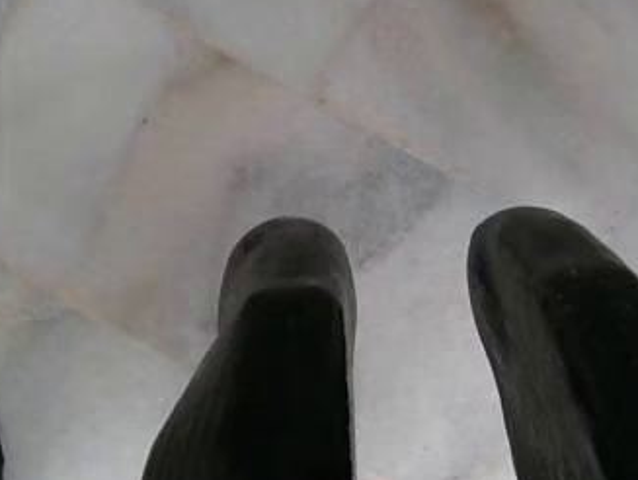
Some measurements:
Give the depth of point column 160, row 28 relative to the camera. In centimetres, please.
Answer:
67.9 centimetres
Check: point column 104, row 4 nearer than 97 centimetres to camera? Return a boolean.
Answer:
true
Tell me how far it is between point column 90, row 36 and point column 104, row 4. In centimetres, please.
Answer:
3.0 centimetres
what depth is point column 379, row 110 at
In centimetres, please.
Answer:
67.4 centimetres
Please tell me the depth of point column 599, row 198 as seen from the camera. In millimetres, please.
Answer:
665 millimetres
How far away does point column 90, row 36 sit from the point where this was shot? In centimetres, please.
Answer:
67.8 centimetres
